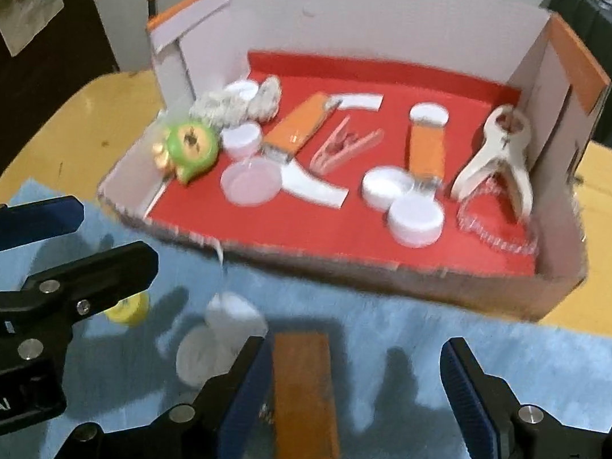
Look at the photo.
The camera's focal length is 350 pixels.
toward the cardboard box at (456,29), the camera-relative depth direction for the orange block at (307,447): farther
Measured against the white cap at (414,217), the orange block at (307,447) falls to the left in the image.
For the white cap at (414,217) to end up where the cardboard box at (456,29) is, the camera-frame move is 1.8 inches to the right, 6.1 inches up and 1.6 inches forward.
